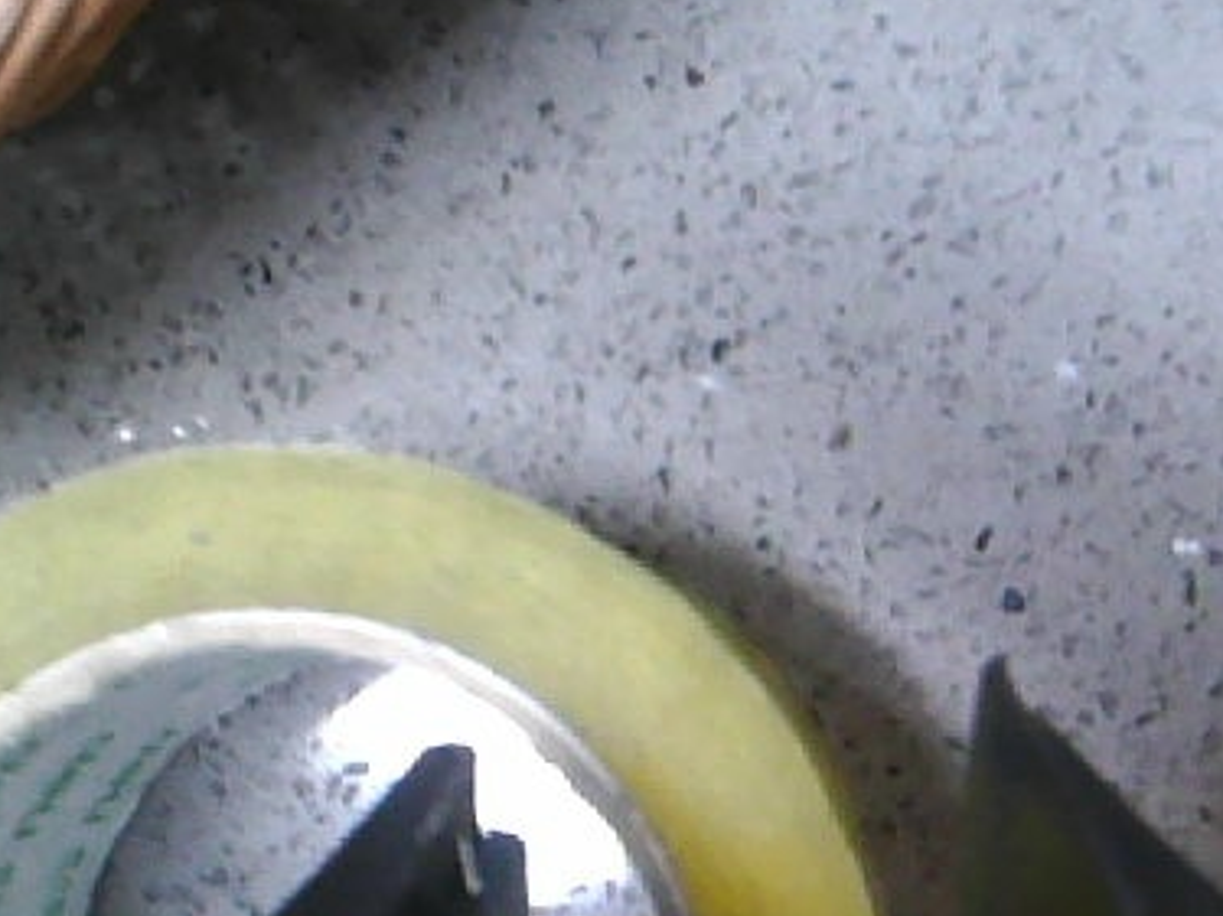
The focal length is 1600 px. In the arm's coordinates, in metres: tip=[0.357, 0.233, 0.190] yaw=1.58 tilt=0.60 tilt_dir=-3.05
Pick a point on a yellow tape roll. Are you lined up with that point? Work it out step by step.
Yellow tape roll: pixel (435, 555)
Going straight down, the gripper lands at: (757, 846)
Error right in the image ≈ -0.028 m
Error up in the image ≈ 0.025 m
Image right, in the arm's axes = (cos(yaw), sin(yaw)) = (cos(1.58), sin(1.58)) = (-0.009, 1.000)
Image up, in the arm's axes = (-sin(yaw), cos(yaw)) = (-1.000, -0.009)
Move = error right * image right + error up * image up = -0.028 * (-0.009, 1.000) + 0.025 * (-1.000, -0.009) = (-0.025, -0.028) m
New position = tip + move = (0.357, 0.233) + (-0.025, -0.028) = (0.332, 0.205) m
Distance to move = sqrt((-0.025)^2 + (-0.028)^2) = 0.038 m
Lined up (within 0.02 m)? 0.038 >= 0.02, so no
